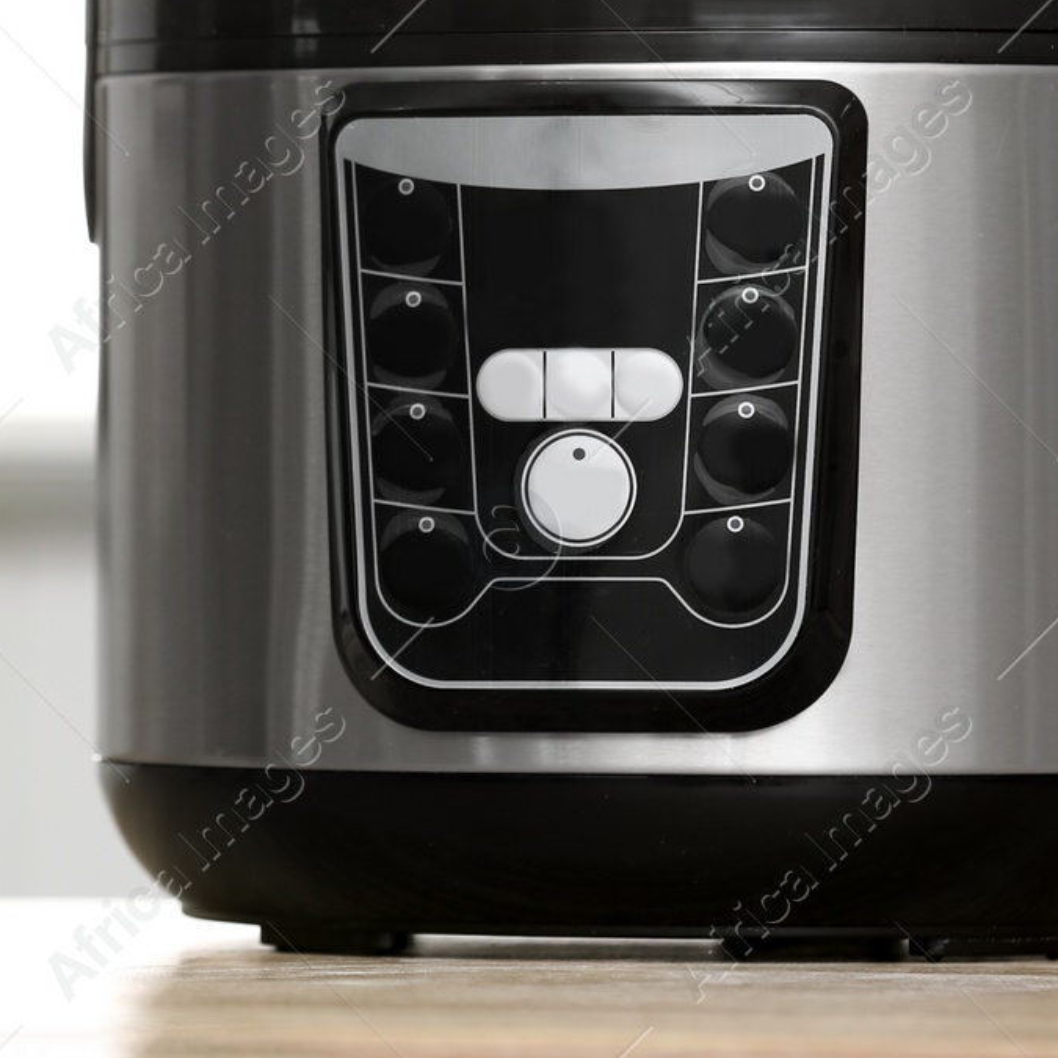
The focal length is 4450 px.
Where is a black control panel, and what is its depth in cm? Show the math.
Pixel: (580, 405)
Opposite edges: (546, 721), (610, 119)
Size in pixels = sqrt((610 - 546)**2 + (721 - 119)**2) = 605 px
Real size ~ 13.6 cm
Distance from the camera = focal length * real size / size in pixels = 4450 * 13.6 / 605 = 100.0 cm
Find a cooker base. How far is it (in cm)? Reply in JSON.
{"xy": [704, 855], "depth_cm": 98.6}
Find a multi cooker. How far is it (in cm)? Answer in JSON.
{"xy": [706, 367], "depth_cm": 100.0}
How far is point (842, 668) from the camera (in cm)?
99.0
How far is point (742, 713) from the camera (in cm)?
98.8
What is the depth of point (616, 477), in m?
0.998
